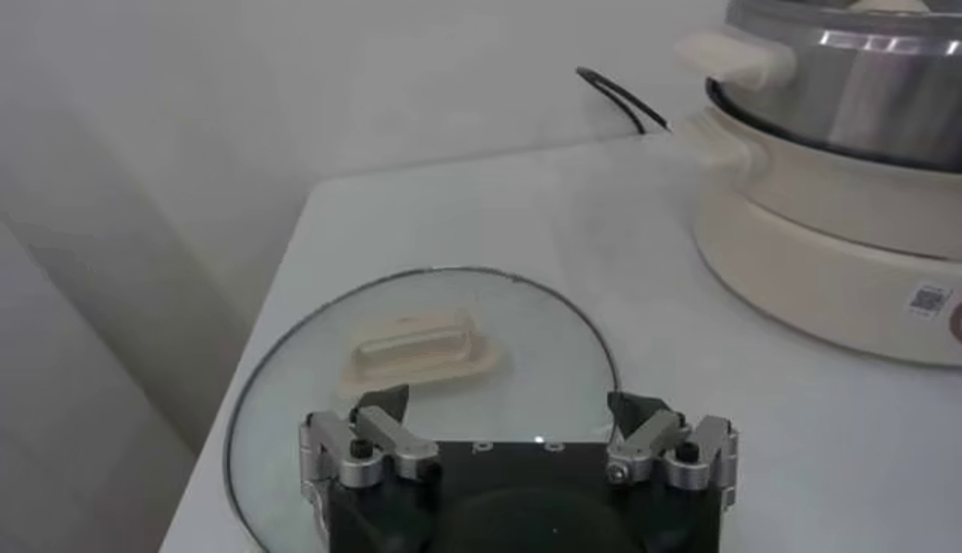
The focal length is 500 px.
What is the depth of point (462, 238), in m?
0.525
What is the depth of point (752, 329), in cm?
38.4
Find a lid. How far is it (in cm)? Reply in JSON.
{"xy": [522, 398], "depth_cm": 35.0}
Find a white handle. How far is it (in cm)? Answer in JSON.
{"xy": [737, 57], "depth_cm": 30.3}
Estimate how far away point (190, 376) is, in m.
0.823
